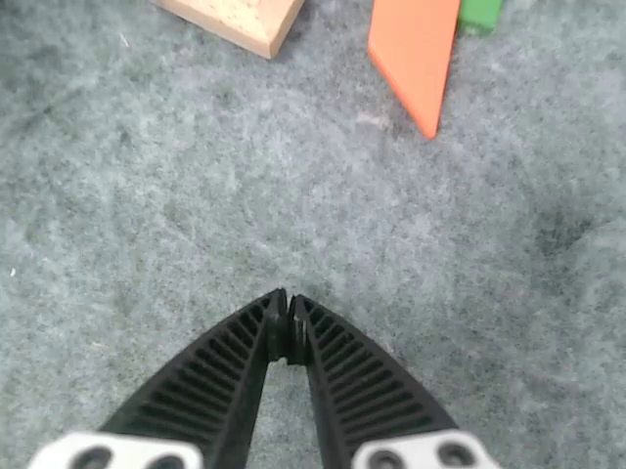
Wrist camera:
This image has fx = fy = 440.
Distance from the surface at (x=412, y=260) to the surface at (x=373, y=178) (cm)?
about 3.2 cm
How much distance separates the camera from the surface at (x=412, y=260) (cm)?
about 15.6 cm
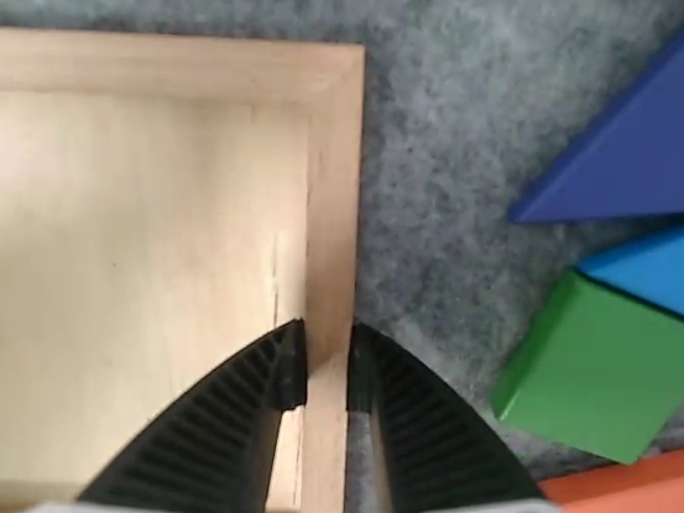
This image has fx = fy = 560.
Distance from the surface at (x=37, y=14) to the surface at (x=189, y=244) (cm)?
about 5.1 cm
How much distance separates the camera from the surface at (x=37, y=14) (cm)?
about 10.6 cm
